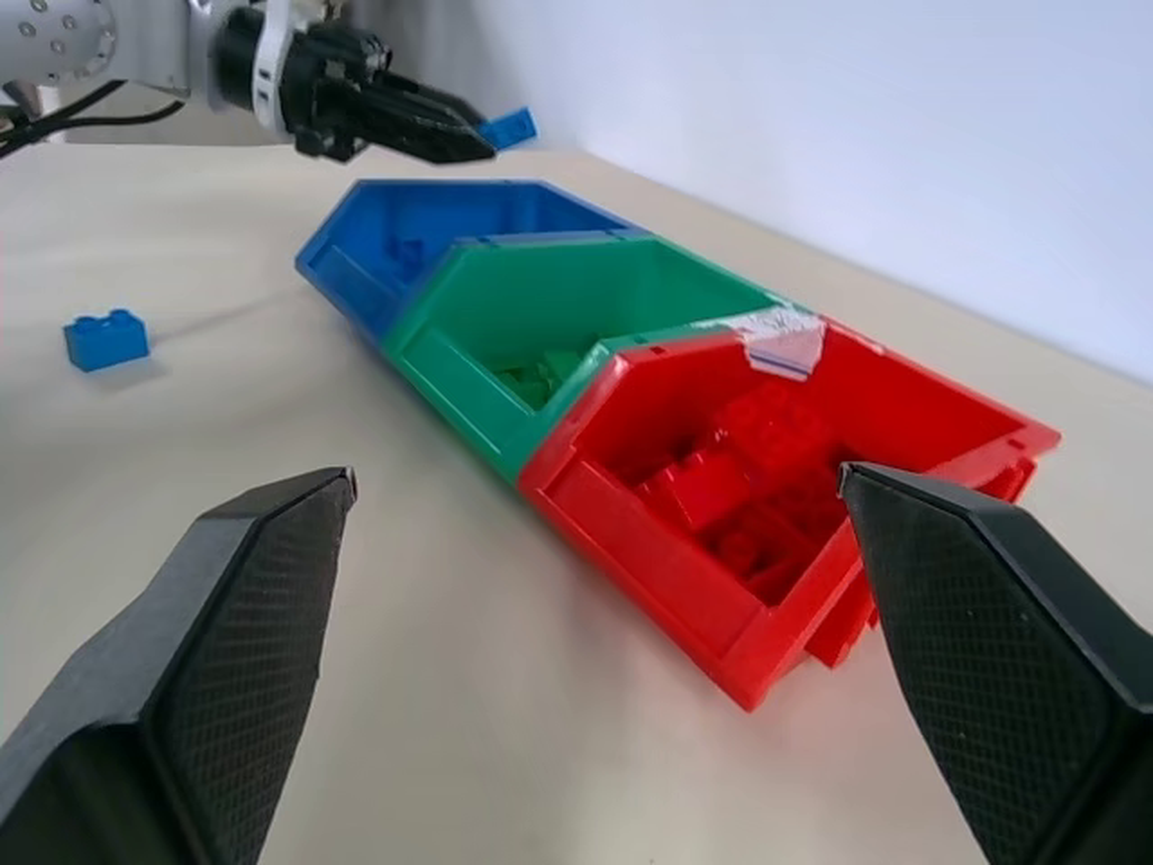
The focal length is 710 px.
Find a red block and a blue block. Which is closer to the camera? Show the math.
Red block: pixel (750, 577), depth ≈ 24.5 cm
Blue block: pixel (110, 341), depth ≈ 34.0 cm
Comparison: 24.5 < 34.0
Closer: red block
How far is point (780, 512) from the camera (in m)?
0.26
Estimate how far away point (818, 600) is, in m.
0.20
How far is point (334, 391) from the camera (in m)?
0.36
